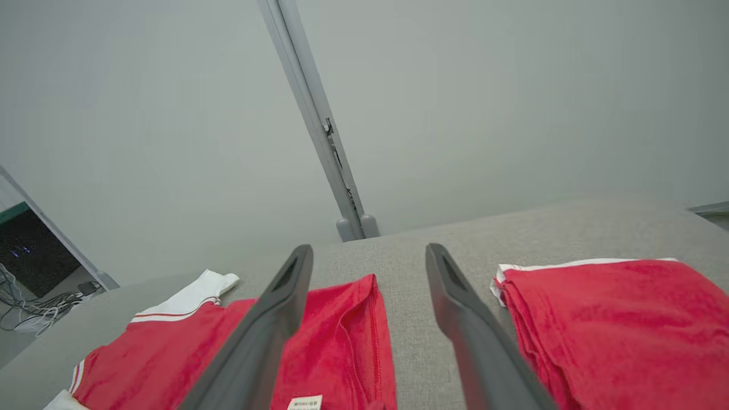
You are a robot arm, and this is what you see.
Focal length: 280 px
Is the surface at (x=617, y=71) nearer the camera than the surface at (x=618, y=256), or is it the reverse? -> The surface at (x=618, y=256) is closest.
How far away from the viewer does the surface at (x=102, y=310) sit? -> About 19 inches.
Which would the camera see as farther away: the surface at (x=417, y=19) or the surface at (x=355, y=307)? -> It would be the surface at (x=417, y=19).
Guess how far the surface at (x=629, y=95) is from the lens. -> 21 inches, roughly.
